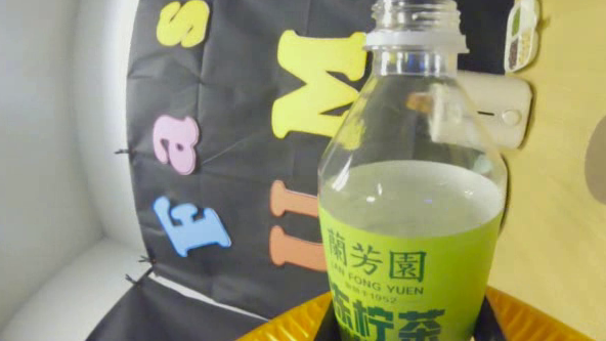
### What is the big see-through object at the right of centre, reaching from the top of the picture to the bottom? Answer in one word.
Bottle

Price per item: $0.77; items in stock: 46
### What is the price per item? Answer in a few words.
$0.77

### Range to pixel (510, 112) in mm? Roughly is fine.
~440 mm.

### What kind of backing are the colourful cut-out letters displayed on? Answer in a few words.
A black sheet or cloth

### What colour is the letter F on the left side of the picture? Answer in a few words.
Light blue

